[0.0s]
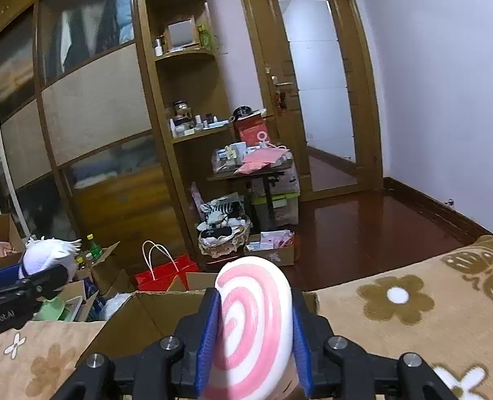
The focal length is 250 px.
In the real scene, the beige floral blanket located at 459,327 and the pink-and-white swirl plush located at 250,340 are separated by thirteen inches, point to point.
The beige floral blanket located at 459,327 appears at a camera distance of eight inches.
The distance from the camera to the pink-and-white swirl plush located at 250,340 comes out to four inches.
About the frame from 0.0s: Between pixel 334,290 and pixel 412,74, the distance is sixty-four inches.
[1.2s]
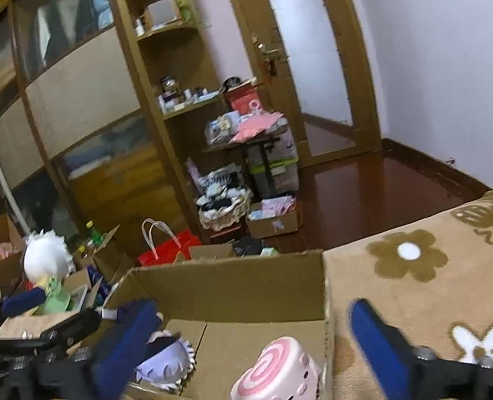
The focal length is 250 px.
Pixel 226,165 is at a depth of fifty-seven inches.
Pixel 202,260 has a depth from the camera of ten inches.
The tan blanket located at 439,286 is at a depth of nine inches.
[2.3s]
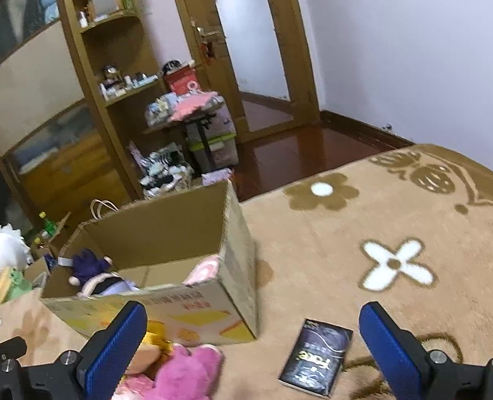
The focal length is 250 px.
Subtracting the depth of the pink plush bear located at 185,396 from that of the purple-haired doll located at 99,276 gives five inches.
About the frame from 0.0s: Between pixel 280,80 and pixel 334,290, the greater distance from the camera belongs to pixel 280,80.
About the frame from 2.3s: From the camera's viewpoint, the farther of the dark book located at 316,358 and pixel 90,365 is the dark book located at 316,358.
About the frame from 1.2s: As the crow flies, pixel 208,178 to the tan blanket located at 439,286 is forty-eight inches.
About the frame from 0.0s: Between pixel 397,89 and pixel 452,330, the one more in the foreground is pixel 452,330.
